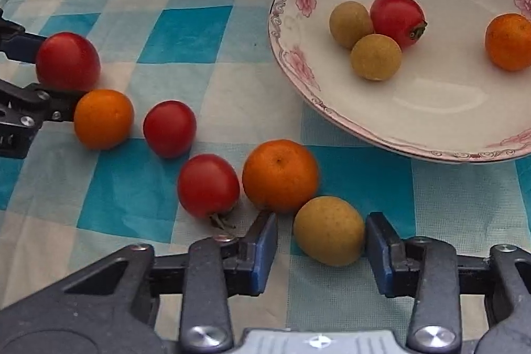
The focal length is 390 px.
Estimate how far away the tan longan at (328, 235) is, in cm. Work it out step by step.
Real size ≈ 2.8 cm
Opposite edges: (325, 265), (332, 196)
Size in pixels = sqrt((332 - 325)^2 + (265 - 196)^2) = 69 px
Depth = focal length * real size / size in pixels = 390 * 2.8 / 69 = 15.8 cm
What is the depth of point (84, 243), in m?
0.163
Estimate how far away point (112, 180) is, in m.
0.184
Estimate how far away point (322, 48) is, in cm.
21.8
